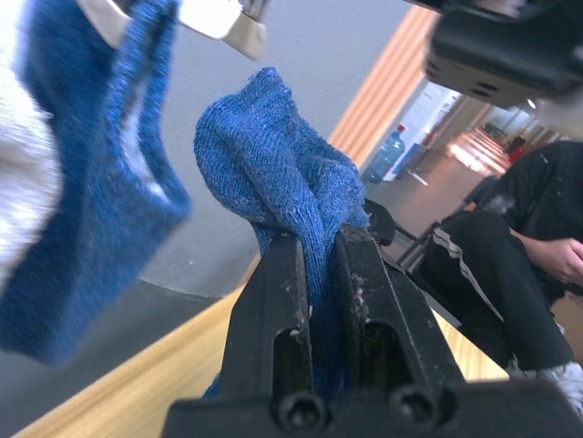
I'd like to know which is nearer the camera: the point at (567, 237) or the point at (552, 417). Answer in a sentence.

For the point at (567, 237) versus the point at (552, 417), closer to the camera is the point at (552, 417).

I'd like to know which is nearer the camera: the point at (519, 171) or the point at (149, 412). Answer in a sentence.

For the point at (519, 171) versus the point at (149, 412), closer to the camera is the point at (149, 412).

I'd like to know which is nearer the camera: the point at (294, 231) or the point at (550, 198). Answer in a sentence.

For the point at (294, 231) versus the point at (550, 198), closer to the camera is the point at (294, 231).

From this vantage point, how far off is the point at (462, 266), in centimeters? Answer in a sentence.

The camera sees the point at (462, 266) at a depth of 101 centimeters.

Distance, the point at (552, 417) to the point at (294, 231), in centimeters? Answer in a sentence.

A string stretched from the point at (552, 417) to the point at (294, 231) would measure 6 centimeters.

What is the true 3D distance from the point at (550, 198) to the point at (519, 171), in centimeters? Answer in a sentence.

Measured point to point, the point at (550, 198) and the point at (519, 171) are 11 centimeters apart.

